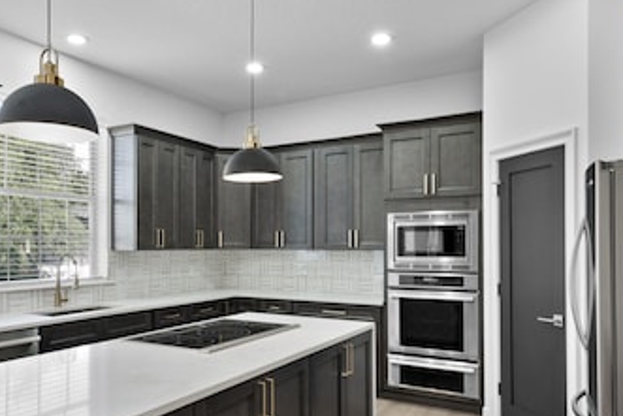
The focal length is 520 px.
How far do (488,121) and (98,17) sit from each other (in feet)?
9.99

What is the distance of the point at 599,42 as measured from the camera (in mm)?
3526

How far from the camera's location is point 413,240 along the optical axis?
16.1 ft

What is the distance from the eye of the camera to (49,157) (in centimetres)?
433

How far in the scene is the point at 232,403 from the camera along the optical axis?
6.42 feet

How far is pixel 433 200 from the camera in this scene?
16.1 feet

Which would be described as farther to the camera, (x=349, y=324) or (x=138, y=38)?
(x=138, y=38)

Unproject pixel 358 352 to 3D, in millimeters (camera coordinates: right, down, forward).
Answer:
(272, 902, 3213)

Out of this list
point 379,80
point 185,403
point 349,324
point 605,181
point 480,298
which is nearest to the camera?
point 185,403

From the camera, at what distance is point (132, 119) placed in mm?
5204

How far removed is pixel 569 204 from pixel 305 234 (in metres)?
2.73

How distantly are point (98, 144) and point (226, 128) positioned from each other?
6.93 ft

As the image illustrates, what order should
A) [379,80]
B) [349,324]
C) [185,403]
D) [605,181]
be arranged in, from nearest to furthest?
[185,403] → [605,181] → [349,324] → [379,80]

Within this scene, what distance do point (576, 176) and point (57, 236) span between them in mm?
3978

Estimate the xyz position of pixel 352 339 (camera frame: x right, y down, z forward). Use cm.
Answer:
(23, 79, 310)

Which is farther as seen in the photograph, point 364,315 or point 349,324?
point 364,315

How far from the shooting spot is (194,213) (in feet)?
18.1

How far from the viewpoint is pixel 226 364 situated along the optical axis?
2.14 m

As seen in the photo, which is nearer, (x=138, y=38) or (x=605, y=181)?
(x=605, y=181)

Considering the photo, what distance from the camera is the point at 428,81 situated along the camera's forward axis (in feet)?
18.3

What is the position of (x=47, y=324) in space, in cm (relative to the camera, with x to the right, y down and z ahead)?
(-185, 81, 339)

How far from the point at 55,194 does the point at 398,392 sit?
360 cm

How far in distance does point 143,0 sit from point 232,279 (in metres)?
3.71
